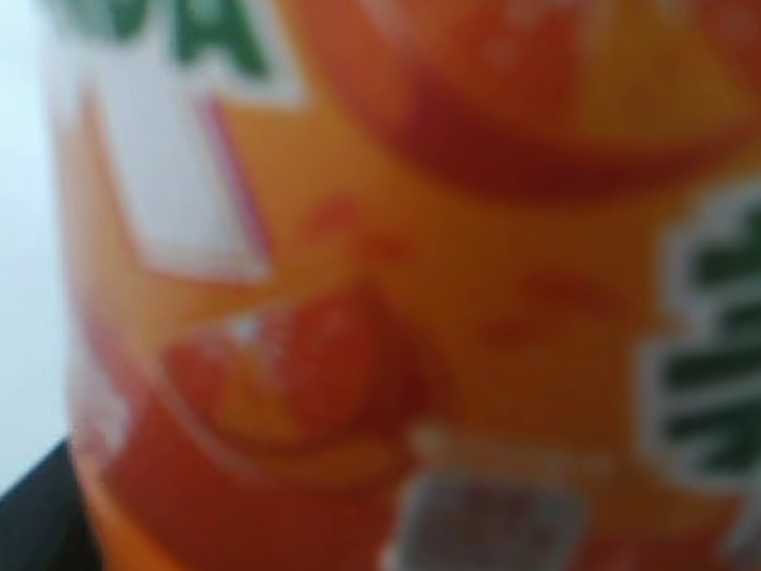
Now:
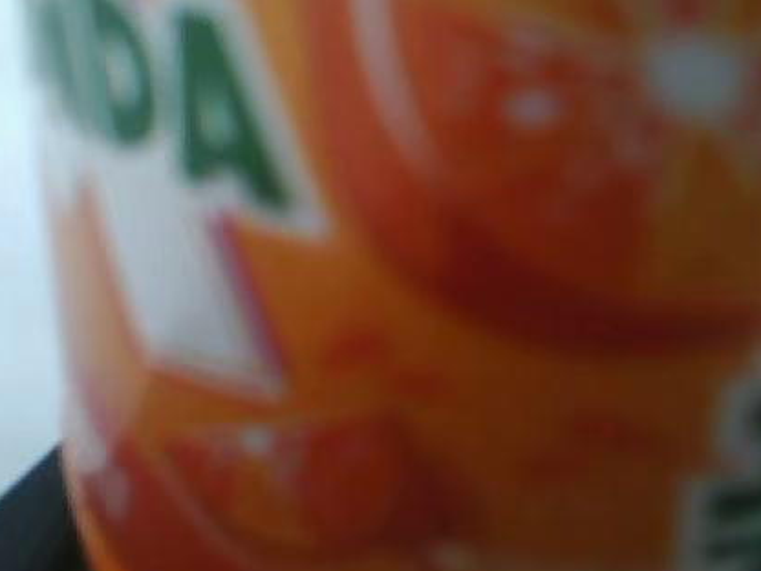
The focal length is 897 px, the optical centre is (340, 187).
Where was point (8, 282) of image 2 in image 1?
[17, 274]
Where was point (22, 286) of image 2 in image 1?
[31, 277]
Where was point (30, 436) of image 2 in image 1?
[38, 427]
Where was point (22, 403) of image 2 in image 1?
[31, 394]
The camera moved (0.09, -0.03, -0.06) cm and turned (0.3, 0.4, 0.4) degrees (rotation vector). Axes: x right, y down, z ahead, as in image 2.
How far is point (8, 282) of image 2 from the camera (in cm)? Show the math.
In image 1: (17, 274)
Lens distortion: small
Corrected for the turn = (17, 274) rotated by (-0.3, -0.4, -0.4) degrees = (10, 281)
Shift in x = 10 - 8 = 2 px, too small to triangulate
Depth ≈ 23.2 cm
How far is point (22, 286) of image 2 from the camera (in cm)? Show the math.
In image 1: (31, 277)
Lens distortion: small
Corrected for the turn = (31, 277) rotated by (-0.3, -0.4, -0.4) degrees = (24, 284)
Shift in x = 24 - 22 = 2 px, too small to triangulate
Depth ≈ 23.2 cm
